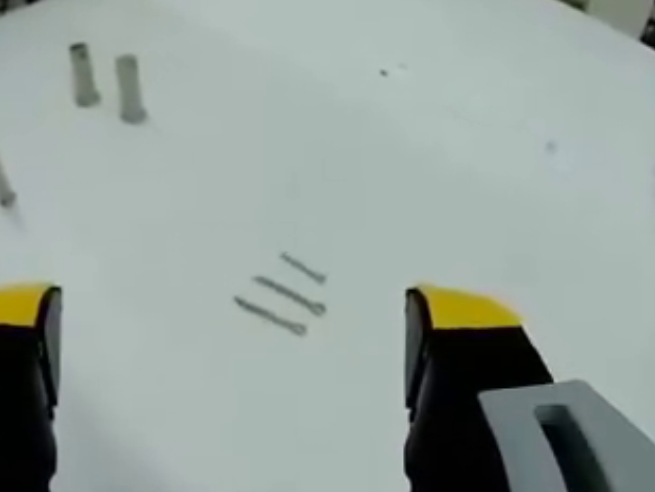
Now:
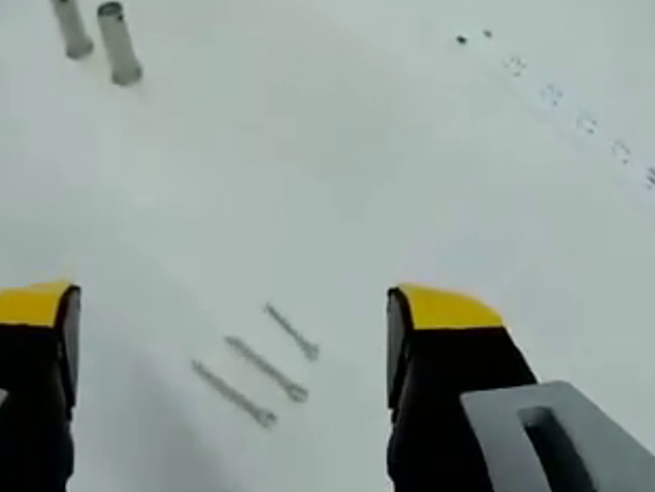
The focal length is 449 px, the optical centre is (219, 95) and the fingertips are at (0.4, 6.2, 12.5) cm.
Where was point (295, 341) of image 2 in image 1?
[308, 275]
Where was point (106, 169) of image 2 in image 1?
[134, 182]
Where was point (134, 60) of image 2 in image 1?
[140, 104]
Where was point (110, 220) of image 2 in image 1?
[145, 217]
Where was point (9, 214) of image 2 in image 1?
[56, 226]
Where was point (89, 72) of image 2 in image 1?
[100, 116]
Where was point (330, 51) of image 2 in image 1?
[290, 90]
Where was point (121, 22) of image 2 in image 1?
[135, 71]
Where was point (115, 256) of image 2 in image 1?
[155, 240]
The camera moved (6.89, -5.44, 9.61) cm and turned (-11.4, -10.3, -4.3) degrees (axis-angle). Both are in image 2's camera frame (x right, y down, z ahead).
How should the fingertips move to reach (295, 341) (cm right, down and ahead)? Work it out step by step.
Same point in image 1: (308, 275)
Lens distortion: too large to triangulate
Estimated depth ~ 20.6 cm
Right of the camera ~ 3.9 cm
Down from the camera ~ 12.8 cm
Offset = (right, down, depth) - fingertips = (3.9, 12.8, 20.6) - (0.4, 6.2, 12.5) = (3.5, 6.6, 8.1) cm
Is that point where the fingertips would close? no
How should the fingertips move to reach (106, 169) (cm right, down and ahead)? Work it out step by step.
Same point in image 1: (134, 182)
Lens distortion: small
Corrected for the turn = (134, 182) rotated by (11.4, 10.3, 4.3) degrees = (214, 87)
Parallax in x = 214 - 106 = 108 px
Pixels from centre = 214 - 219 = -5 px
Depth = (focal length * move right - pixels from centre * move ahead) / parallax = (449 * 6.89 - (-5) * 9.61) / 108 = (3093.61 - (-48.05)) / 108 = 3141.66 / 108 = 29.1 cm
Right of the camera ~ -7.6 cm
Down from the camera ~ 5.0 cm
Offset = (right, down, depth) - fingertips = (-7.6, 5.0, 29.1) - (0.4, 6.2, 12.5) = (-8.0, -1.2, 16.6) cm
Is that point where the fingertips would close? no
